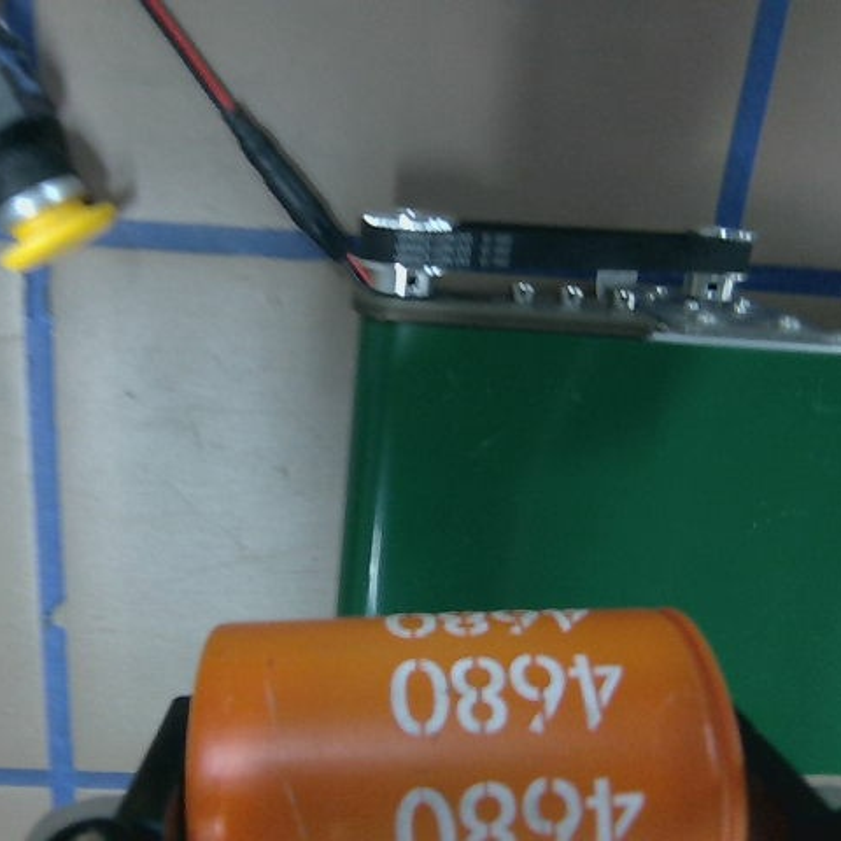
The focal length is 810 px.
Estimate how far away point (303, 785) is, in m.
0.104
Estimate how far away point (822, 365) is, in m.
0.230
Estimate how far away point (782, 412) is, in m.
0.234
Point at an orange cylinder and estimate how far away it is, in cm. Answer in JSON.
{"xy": [582, 726], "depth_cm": 10.7}
